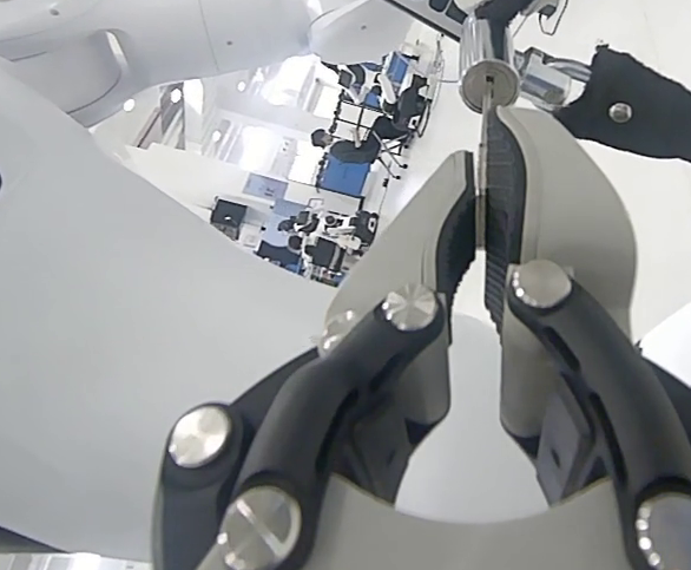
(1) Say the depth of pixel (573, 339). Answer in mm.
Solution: Looking through the camera, pixel (573, 339) is about 75 millimeters away.
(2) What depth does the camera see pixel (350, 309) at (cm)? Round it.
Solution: From the viewpoint of this photo, pixel (350, 309) is 10 centimeters away.
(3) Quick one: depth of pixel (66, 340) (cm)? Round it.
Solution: Looking through the camera, pixel (66, 340) is about 34 centimeters away.
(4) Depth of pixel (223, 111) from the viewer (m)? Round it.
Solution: The distance from the camera to pixel (223, 111) is 4.89 meters.
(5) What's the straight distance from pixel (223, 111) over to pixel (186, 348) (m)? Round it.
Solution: Pixel (223, 111) and pixel (186, 348) sit about 4.87 meters from each other.
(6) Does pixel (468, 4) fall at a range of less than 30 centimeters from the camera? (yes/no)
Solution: yes
